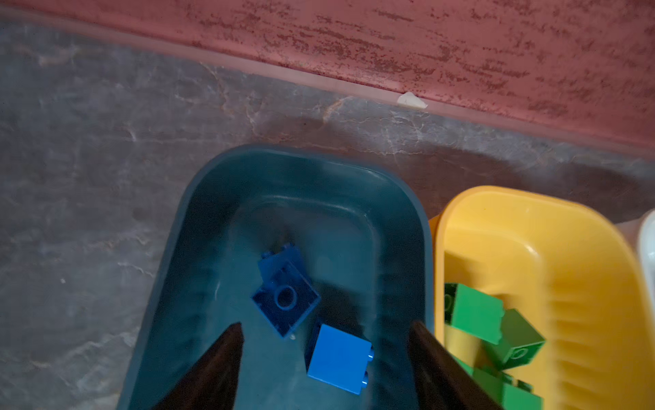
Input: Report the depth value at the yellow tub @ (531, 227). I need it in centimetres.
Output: 21.0 cm
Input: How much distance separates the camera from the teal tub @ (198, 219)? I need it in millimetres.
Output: 155 mm
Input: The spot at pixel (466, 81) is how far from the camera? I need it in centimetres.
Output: 26.1 cm
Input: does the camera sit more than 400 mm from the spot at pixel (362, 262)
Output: no
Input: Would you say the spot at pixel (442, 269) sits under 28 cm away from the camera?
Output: yes
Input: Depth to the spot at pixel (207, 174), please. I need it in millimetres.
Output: 149 mm
